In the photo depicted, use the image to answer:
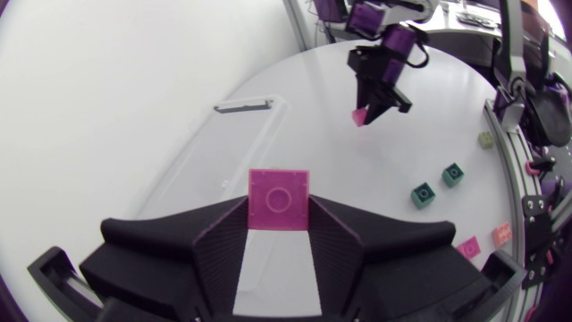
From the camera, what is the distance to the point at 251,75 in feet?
3.06

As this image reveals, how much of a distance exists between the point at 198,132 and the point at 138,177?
265 millimetres

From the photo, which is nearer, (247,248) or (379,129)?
(247,248)

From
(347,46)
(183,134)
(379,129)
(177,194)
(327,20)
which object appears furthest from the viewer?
(327,20)

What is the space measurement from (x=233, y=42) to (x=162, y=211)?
0.73 meters

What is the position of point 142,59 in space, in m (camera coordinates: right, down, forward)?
(-0.408, -0.261, 0.473)

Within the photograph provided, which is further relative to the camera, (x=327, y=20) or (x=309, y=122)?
(x=327, y=20)

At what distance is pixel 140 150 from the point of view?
0.51 m

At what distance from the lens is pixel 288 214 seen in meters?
0.10

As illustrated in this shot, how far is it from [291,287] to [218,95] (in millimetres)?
711

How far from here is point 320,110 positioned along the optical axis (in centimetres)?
52.6

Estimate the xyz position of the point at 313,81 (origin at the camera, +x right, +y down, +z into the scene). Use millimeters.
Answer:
(119, -214, 649)

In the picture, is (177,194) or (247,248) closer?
(247,248)

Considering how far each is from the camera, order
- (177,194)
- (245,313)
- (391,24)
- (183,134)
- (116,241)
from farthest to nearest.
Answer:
1. (183,134)
2. (177,194)
3. (391,24)
4. (245,313)
5. (116,241)

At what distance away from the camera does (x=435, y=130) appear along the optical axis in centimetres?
34.1

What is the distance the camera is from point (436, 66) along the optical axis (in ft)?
1.59

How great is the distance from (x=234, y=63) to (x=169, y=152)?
1.566ft

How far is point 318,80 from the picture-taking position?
645 mm

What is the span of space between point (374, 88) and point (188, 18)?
26.41 inches

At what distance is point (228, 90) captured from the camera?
814 mm

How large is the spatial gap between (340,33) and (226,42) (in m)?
0.83

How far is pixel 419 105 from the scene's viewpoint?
0.41 m

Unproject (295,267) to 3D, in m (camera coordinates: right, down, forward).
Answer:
(0.027, 0.187, 0.271)
